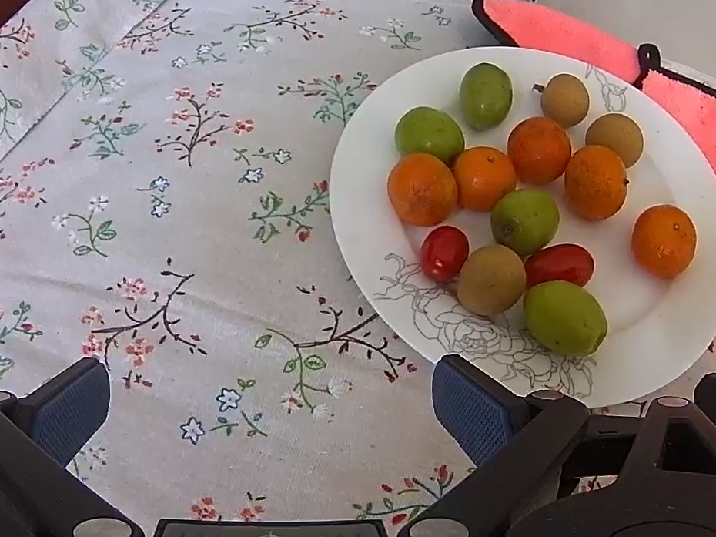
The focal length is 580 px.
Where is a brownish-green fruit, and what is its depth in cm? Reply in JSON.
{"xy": [492, 276], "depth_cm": 21.1}
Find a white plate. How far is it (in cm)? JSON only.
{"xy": [663, 325], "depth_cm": 20.4}
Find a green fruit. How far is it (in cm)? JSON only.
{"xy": [564, 318], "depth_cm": 19.3}
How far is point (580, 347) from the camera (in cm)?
18.9
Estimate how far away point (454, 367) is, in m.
0.134
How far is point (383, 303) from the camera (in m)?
0.224
